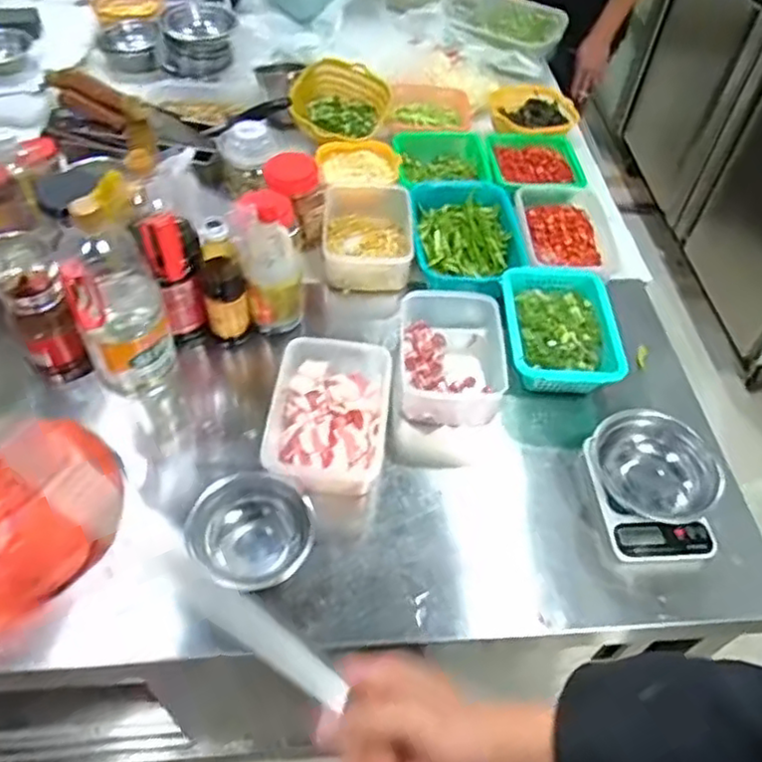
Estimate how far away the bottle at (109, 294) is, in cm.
86.1
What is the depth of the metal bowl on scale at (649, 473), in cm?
85.9
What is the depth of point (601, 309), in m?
0.97
